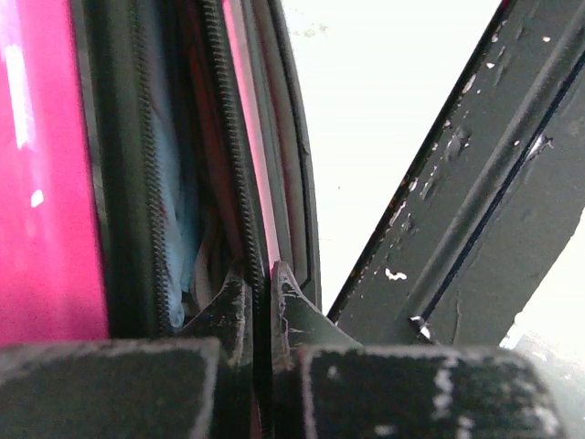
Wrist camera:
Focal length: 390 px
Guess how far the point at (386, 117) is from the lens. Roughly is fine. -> The point at (386, 117) lies at roughly 0.28 meters from the camera.
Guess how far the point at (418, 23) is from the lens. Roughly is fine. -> The point at (418, 23) lies at roughly 0.27 meters from the camera.
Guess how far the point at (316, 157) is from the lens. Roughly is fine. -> The point at (316, 157) lies at roughly 0.29 meters from the camera.
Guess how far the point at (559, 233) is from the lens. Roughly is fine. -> The point at (559, 233) lies at roughly 0.29 meters from the camera.
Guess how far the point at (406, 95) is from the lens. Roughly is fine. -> The point at (406, 95) lies at roughly 0.28 meters from the camera.
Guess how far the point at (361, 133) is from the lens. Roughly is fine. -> The point at (361, 133) lies at roughly 0.29 meters from the camera.
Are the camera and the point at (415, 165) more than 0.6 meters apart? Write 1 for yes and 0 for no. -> 0
